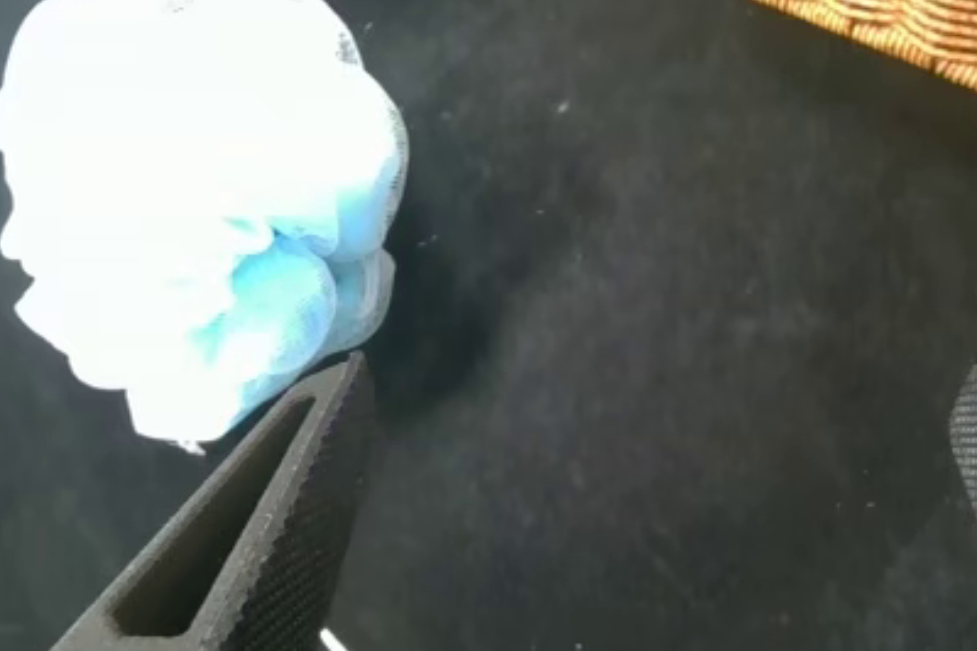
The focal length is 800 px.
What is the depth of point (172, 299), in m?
0.231
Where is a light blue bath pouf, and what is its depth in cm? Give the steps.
Pixel: (194, 201)
Endpoints: (8, 215), (395, 215)
Size in the image = 395 - 8 = 387 px
Real size: about 11.5 cm
Depth = focal length * real size / size in the image = 800 * 11.5 / 387 = 23.8 cm
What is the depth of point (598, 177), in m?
0.288
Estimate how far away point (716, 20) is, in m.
0.294
